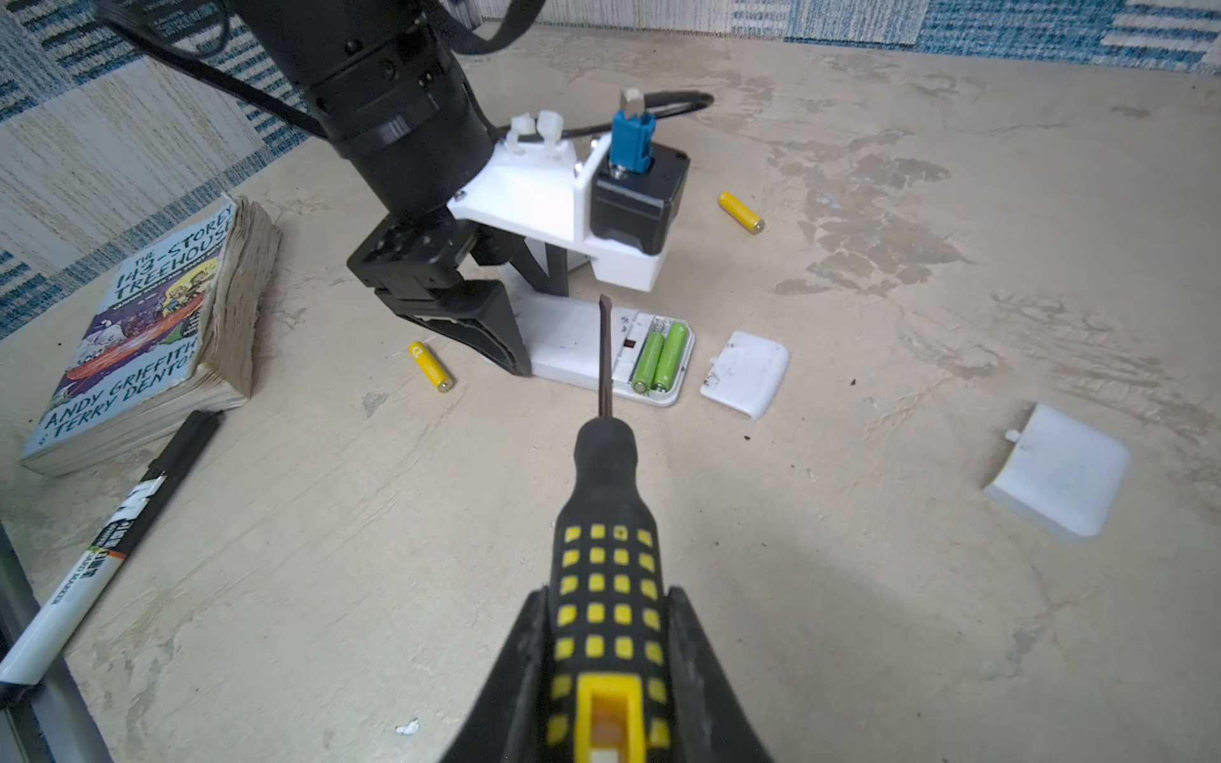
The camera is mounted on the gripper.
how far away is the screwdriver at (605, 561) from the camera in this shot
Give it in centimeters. The camera is 8.0 centimeters from the screwdriver at (605, 561).
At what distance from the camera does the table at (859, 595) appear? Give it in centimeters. Its depth is about 17.9 centimeters.
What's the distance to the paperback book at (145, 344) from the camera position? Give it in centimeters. Estimated at 30.0 centimeters.
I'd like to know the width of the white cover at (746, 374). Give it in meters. Looks like 0.037 meters.
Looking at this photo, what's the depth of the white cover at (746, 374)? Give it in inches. Estimated at 9.4 inches.
